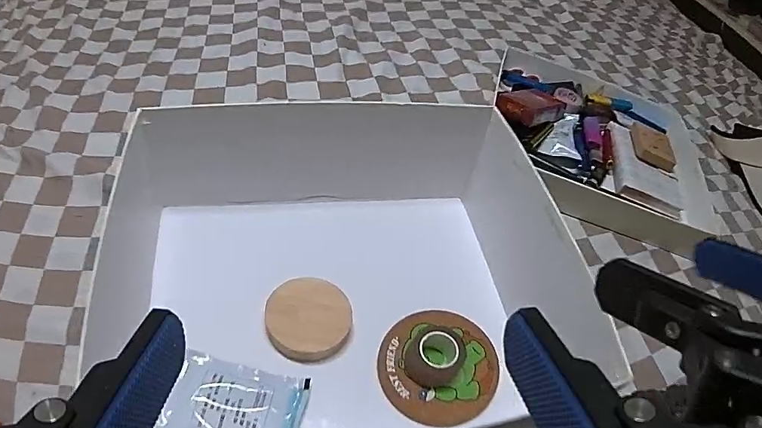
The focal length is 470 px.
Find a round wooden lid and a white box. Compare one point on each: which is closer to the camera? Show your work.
Round wooden lid: pixel (308, 320), depth: about 33.9 cm
White box: pixel (315, 145), depth: about 39.2 cm
Compare the depths: 33.9 < 39.2
Answer: round wooden lid
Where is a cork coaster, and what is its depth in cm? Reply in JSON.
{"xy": [466, 390], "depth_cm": 31.7}
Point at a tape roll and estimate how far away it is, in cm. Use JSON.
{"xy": [436, 354], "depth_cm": 32.5}
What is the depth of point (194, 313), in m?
0.349
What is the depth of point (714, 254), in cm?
15.4
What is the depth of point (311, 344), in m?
0.326
